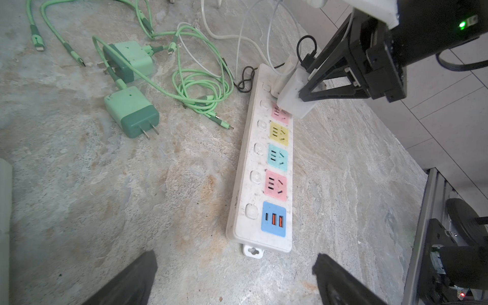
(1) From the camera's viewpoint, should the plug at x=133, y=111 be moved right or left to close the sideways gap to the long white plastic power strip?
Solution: right
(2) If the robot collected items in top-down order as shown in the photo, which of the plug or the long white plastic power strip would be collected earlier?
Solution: the plug
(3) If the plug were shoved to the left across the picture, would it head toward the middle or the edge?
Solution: the edge
